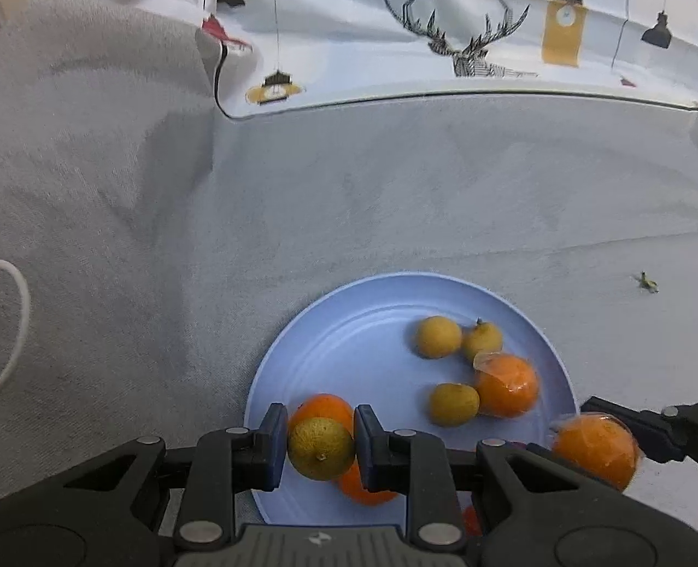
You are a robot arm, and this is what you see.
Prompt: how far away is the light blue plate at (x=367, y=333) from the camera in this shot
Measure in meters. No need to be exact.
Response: 0.25 m.

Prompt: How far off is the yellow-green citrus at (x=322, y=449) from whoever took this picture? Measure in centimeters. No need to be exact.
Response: 12 cm.

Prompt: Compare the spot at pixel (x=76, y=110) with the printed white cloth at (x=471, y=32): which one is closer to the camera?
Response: The spot at pixel (x=76, y=110).

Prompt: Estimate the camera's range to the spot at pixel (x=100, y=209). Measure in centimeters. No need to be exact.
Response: 19 cm.

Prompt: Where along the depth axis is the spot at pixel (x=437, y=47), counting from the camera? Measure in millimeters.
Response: 446 mm.

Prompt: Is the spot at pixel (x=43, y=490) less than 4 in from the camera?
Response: Yep.

